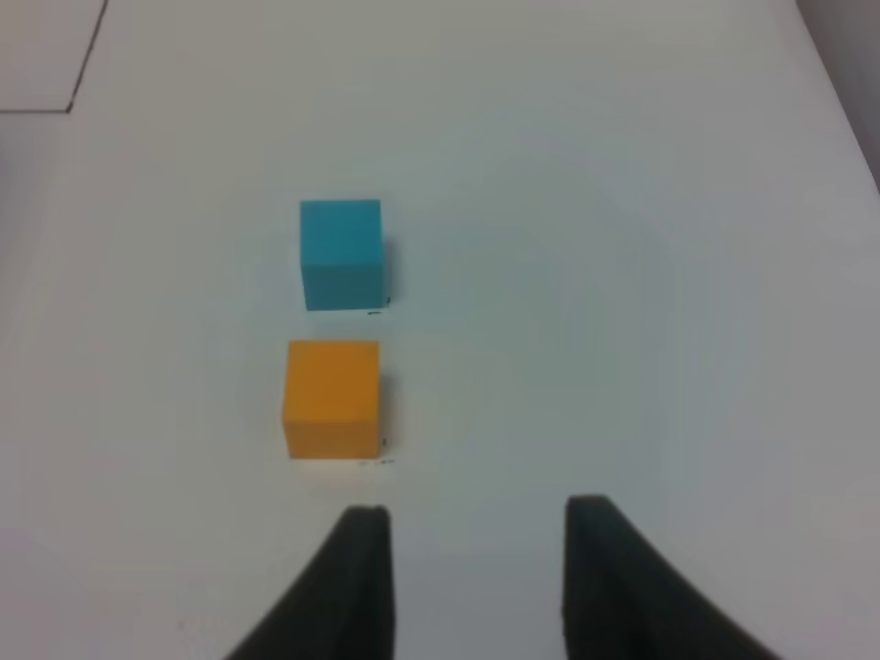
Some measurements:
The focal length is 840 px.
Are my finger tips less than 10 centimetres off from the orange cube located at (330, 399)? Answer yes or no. No
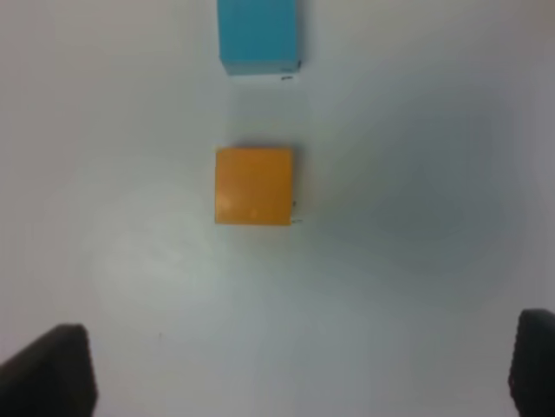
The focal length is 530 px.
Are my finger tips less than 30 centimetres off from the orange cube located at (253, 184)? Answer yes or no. Yes
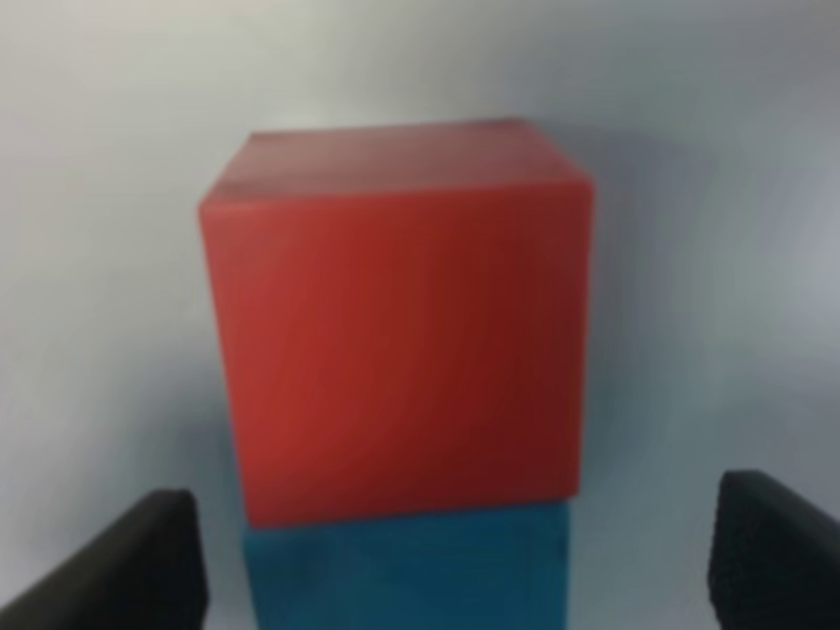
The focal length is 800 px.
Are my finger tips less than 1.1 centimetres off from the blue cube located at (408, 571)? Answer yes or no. No
